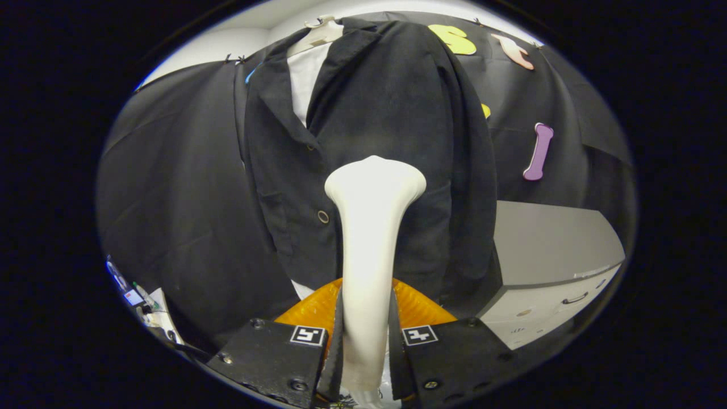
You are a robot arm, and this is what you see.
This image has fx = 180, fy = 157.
1. Please determine how far apart the shirt at (305,80) and the black jacket at (386,113) are. [cm] Answer in a sentence.
That's roughly 16.8cm.
2. Please tell me the depth of pixel (366,119) as seen from the camera. [cm] Tell me briefly.
Roughly 21.0cm.
3. How far back from the lens is the white garment steamer at (372,238) in cm? Answer in a sentence.
The depth is 12.2cm.
